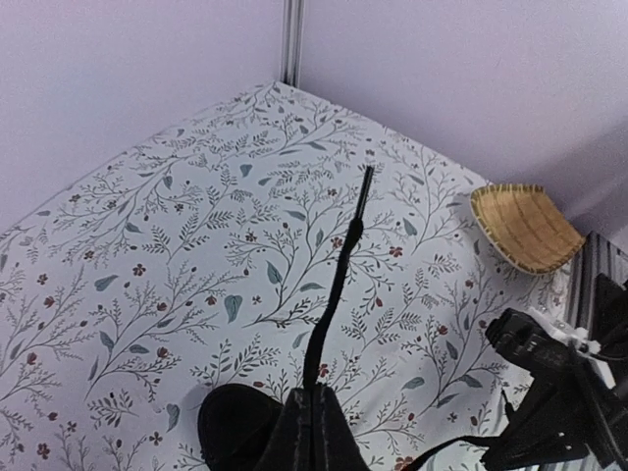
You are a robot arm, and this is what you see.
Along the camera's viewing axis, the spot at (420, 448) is 257mm out.
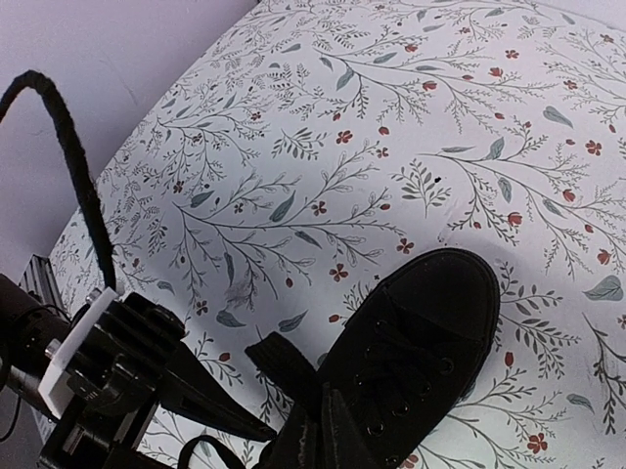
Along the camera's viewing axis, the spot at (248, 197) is 325mm out.
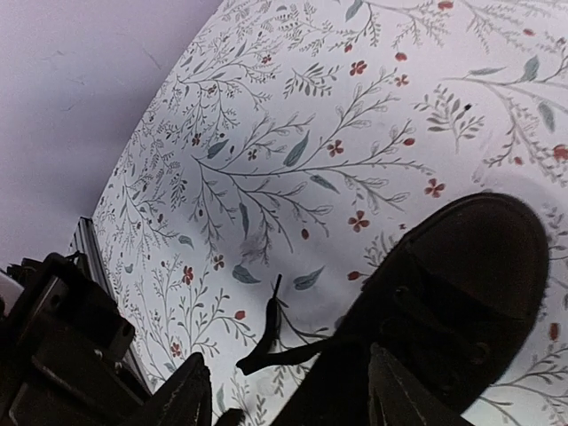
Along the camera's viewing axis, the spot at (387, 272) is 144mm out.
